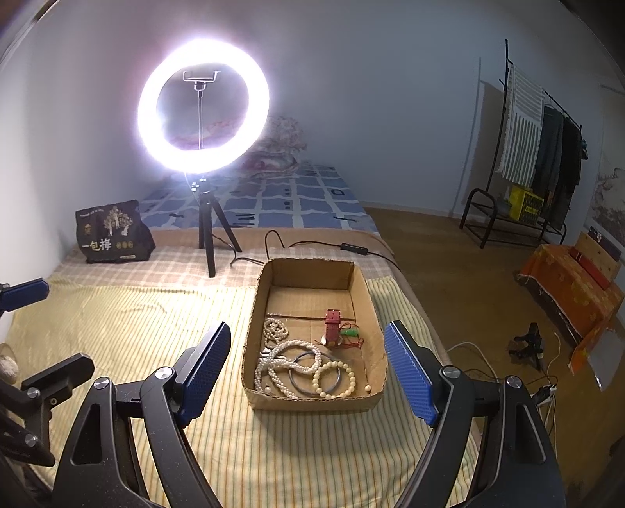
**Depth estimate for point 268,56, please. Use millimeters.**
Its depth is about 1159 millimeters.

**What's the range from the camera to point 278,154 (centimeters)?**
The depth is 111.2 centimeters.

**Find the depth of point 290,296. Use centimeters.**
I'd say 43.7 centimeters.

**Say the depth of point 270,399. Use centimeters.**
Approximately 22.5 centimeters.

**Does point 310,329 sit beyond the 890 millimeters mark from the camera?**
no

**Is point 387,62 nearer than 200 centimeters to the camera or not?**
yes

